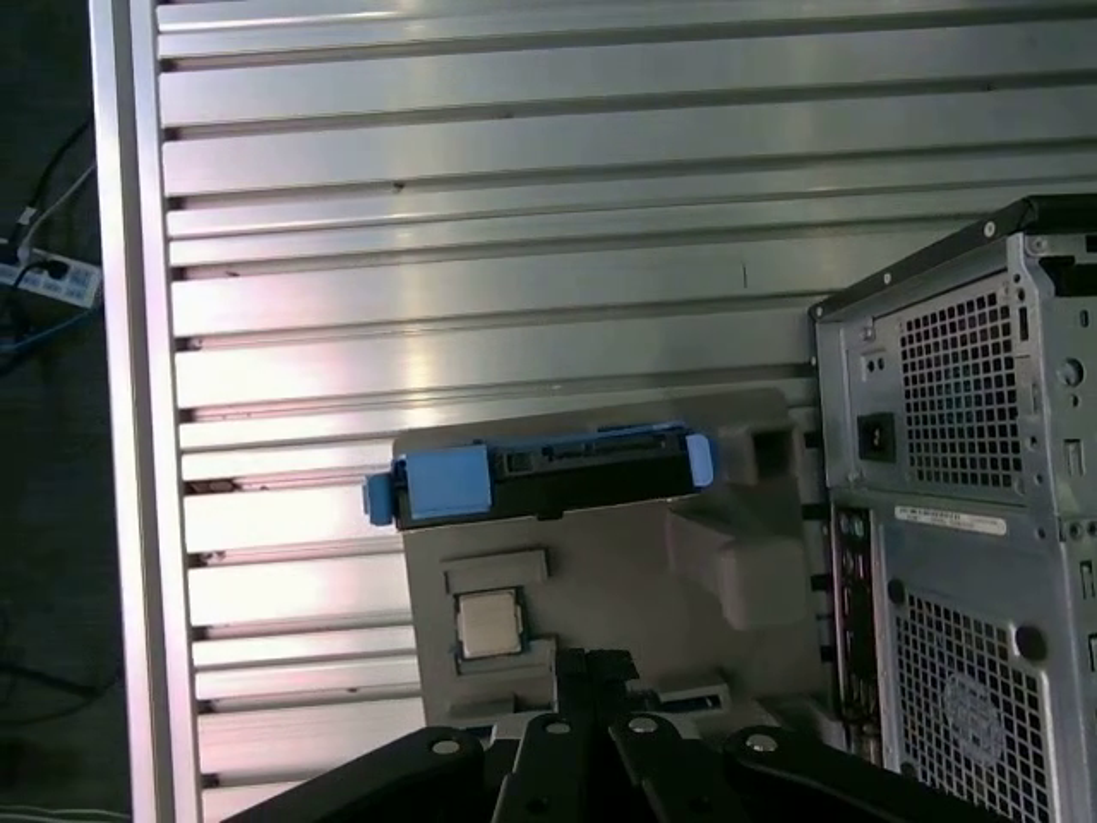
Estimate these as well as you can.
1. What's the span of the blue plastic carrier bracket along its longest direction?
A) 0.4 inches B) 2.0 inches C) 4.3 inches D) 0.9 inches
C
2. For a 0.6 inches opening, is the blue plastic carrier bracket narrow enough?
A) No B) Yes
A
